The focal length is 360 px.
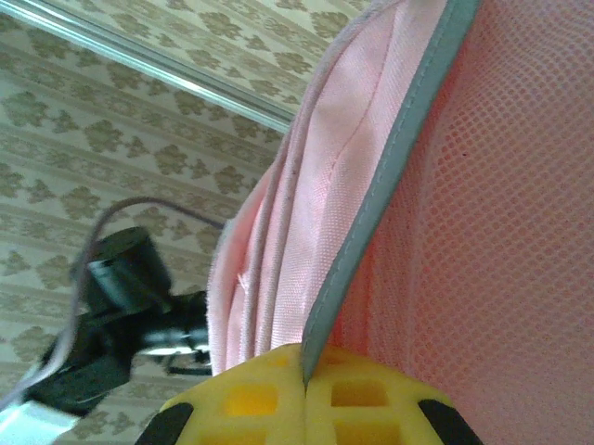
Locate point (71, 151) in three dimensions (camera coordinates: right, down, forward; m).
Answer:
(-0.448, -0.138, 0.702)

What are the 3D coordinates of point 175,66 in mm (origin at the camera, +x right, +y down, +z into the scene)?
(-259, -326, 752)

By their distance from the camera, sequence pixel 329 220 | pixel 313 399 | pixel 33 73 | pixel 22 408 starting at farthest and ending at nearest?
pixel 33 73 > pixel 22 408 > pixel 329 220 > pixel 313 399

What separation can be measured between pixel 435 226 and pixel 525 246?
26 millimetres

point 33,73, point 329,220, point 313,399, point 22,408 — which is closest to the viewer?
point 313,399

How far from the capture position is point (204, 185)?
81.6 cm

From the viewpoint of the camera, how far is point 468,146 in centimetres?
10.2

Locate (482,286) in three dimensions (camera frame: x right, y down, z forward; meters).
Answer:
(0.052, 0.019, 0.103)

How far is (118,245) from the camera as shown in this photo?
312mm

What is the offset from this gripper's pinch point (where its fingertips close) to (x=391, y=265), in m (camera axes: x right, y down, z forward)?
(0.024, -0.024, 0.007)

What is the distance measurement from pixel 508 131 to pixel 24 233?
81.3 cm

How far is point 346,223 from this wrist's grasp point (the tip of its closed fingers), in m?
0.04

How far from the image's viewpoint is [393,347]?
10.0cm

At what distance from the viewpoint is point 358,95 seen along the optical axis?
11.2 cm

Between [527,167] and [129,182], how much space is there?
774 millimetres

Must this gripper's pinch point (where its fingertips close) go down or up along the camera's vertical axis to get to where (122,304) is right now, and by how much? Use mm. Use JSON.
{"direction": "down", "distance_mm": 36}

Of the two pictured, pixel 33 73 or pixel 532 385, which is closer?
pixel 532 385

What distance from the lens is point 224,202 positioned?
2.745 ft

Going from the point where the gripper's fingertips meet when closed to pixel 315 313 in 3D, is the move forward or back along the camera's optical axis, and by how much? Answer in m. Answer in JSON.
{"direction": "back", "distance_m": 0.019}

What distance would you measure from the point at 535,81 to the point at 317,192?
0.229ft

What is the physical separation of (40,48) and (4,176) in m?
0.25

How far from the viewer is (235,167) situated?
0.84 meters

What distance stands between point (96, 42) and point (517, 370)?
842 mm

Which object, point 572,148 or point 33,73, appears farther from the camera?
point 33,73

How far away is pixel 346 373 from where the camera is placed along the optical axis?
0.07 metres

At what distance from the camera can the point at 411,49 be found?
0.330 feet

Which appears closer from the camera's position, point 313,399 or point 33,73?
point 313,399
